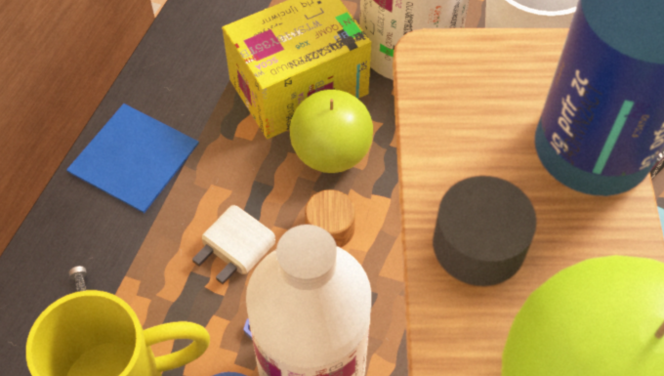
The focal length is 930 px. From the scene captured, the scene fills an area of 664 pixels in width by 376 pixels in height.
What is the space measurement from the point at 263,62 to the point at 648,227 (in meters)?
0.36

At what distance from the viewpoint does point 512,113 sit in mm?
390

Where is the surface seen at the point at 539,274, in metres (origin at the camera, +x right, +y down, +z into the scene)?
(0.078, 0.033, 0.351)

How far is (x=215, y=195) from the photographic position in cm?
67.9

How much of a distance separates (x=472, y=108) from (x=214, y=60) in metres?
0.39

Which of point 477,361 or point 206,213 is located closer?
point 477,361

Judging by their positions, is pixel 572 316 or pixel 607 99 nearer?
pixel 572 316

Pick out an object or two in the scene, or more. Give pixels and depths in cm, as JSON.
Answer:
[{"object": "mug", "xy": [100, 351], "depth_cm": 61.3}, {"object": "plug", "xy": [235, 242], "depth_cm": 64.2}, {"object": "tile", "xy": [133, 157], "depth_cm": 69.3}, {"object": "cap", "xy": [483, 230], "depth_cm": 33.7}]

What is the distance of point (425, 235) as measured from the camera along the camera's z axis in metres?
0.36

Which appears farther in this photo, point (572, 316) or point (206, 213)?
point (206, 213)

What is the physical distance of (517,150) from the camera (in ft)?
1.25

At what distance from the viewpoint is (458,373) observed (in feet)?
1.09

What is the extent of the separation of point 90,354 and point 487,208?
361 mm

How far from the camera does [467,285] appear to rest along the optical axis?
1.145 feet

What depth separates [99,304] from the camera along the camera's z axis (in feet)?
1.85

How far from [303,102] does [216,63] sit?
0.11 metres

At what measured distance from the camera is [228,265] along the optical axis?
64.0 centimetres

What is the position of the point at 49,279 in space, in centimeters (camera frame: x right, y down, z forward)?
(-19.6, 6.4, 64.5)
